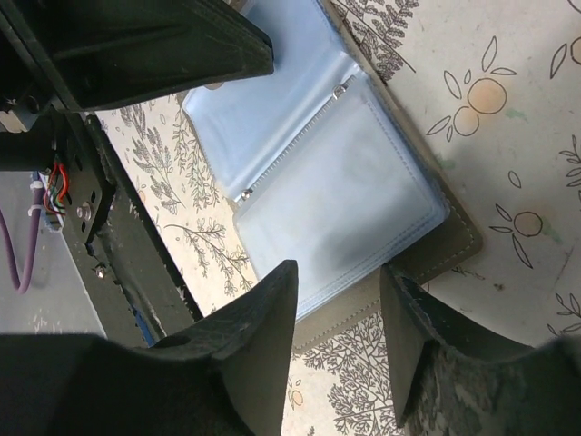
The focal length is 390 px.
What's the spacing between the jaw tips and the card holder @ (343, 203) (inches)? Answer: About 1.0 in straight-line.
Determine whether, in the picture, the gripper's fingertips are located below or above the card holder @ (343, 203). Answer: In the picture, the gripper's fingertips are below the card holder @ (343, 203).
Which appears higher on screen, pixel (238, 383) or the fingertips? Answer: In the camera image, the fingertips appear higher than pixel (238, 383).
